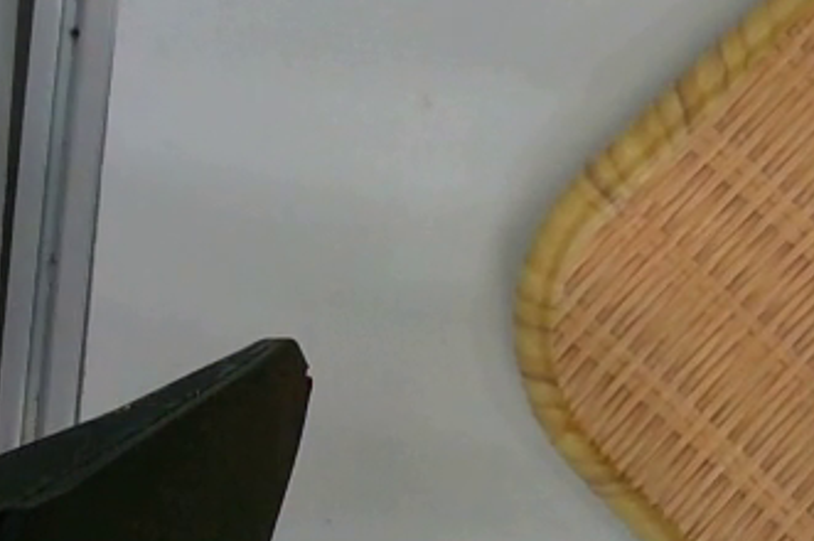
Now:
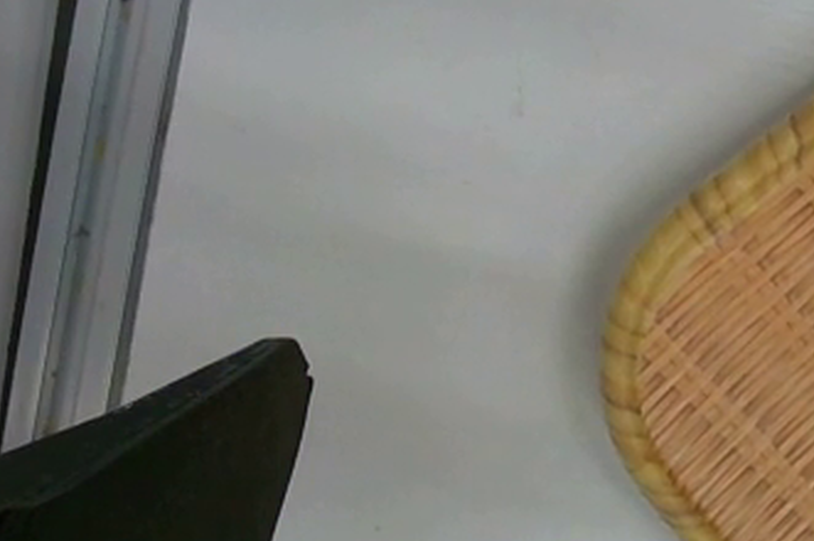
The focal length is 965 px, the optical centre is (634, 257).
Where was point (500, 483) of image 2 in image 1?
[440, 468]
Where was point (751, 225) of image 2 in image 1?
[649, 191]
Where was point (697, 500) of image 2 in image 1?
[622, 468]
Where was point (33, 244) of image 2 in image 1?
[9, 277]
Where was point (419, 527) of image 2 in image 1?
[367, 517]
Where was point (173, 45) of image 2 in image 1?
[107, 72]
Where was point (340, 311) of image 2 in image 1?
[275, 310]
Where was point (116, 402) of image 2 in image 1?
[80, 415]
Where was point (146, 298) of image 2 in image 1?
[96, 313]
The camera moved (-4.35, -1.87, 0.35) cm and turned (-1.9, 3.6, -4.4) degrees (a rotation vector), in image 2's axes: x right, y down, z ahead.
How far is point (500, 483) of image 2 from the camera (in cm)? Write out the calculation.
Match in image 1: (440, 468)
Lens distortion: small
Corrected for the turn = (440, 468) rotated by (1.9, -3.6, 4.4) degrees = (363, 420)
Shift in x = 363 - 500 = -137 px
Pixels from centre = 363 - 634 = -271 px
Depth = (focal length · move right - pixels from centre · move ahead) / shift = (965 · (-4.35) - (-271) · 0.35) / (-137) = (-4197.75 - (-94.85)) / (-137) = -4102.9 / (-137) = 29.9 cm
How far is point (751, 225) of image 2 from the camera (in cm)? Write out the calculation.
Match in image 1: (649, 191)
Lens distortion: small
Corrected for the turn = (649, 191) rotated by (1.9, -3.6, 4.4) degrees = (595, 158)
Shift in x = 595 - 751 = -156 px
Pixels from centre = 595 - 634 = -39 px
Depth = (focal length · move right - pixels from centre · move ahead) / shift = (965 · (-4.35) - (-39) · 0.35) / (-156) = (-4197.75 - (-13.65)) / (-156) = -4184.1 / (-156) = 26.8 cm
